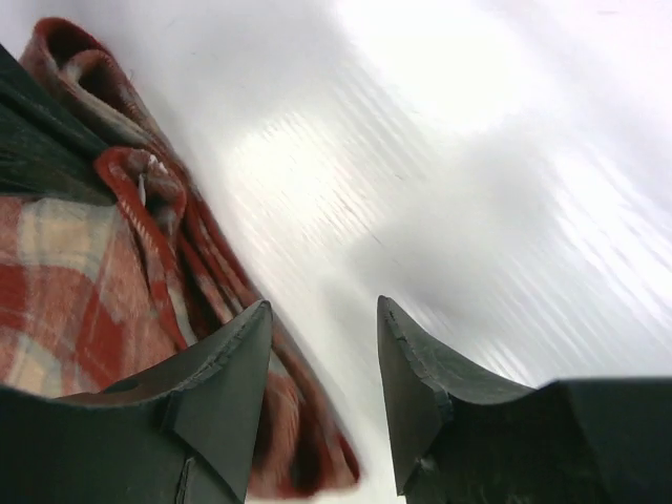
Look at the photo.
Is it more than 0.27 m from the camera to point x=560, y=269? No.
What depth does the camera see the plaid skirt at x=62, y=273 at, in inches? 7.3 in.
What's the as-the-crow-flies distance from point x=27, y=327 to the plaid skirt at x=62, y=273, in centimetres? 3.4 cm.
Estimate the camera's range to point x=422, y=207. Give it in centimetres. 15.9 cm.
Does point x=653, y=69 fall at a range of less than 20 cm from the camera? Yes.
